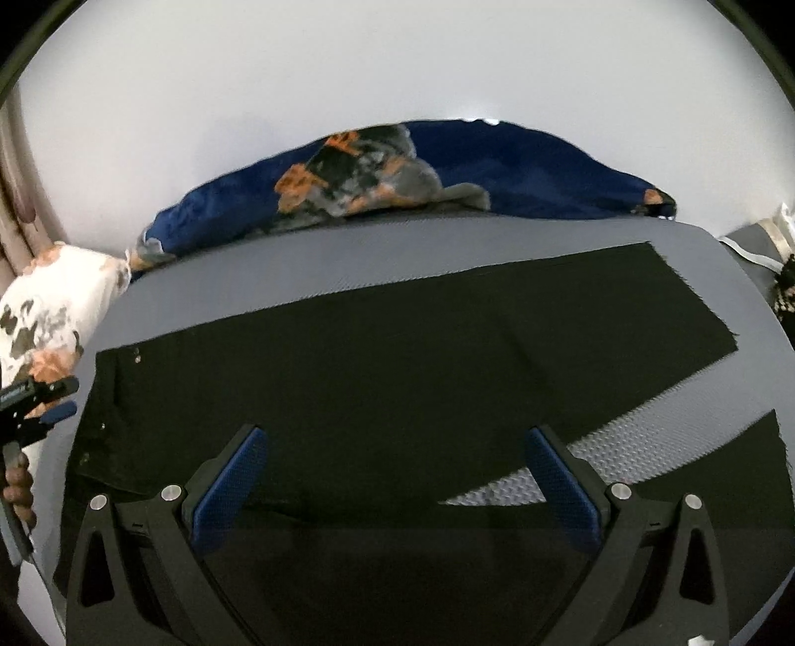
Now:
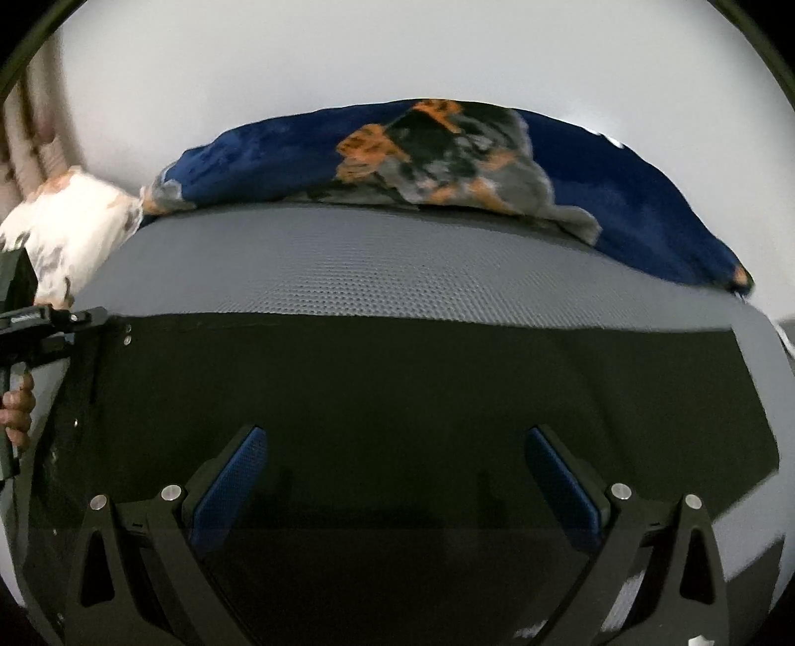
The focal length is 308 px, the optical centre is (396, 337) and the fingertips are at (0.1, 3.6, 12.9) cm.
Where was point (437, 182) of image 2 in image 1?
[352, 196]
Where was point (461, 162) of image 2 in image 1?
[365, 176]
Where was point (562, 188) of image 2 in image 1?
[446, 172]
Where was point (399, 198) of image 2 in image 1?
[328, 215]
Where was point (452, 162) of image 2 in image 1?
[359, 178]
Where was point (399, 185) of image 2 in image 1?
[325, 206]
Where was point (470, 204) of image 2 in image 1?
[380, 206]
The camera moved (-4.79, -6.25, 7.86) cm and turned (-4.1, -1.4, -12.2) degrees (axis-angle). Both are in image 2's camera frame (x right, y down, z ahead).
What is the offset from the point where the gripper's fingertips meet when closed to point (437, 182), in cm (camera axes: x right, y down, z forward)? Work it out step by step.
In image 1: (352, 196)
Lens distortion: too large to triangulate
Depth: about 28.4 cm
Right of the camera: about 4.2 cm
Down from the camera: about -15.9 cm
From the fingertips = (right, down, depth) - fingertips = (4.2, -15.9, 28.4) - (0.1, 3.6, 12.9) = (4.1, -19.5, 15.5) cm
Is that point where the fingertips would close? no
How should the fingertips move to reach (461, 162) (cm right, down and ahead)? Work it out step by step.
In image 1: (365, 176)
Lens distortion: too large to triangulate
Depth: about 26.5 cm
Right of the camera: about 6.5 cm
Down from the camera: about -17.4 cm
From the fingertips = (right, down, depth) - fingertips = (6.5, -17.4, 26.5) - (0.1, 3.6, 12.9) = (6.4, -21.0, 13.6) cm
Is that point where the fingertips would close? no
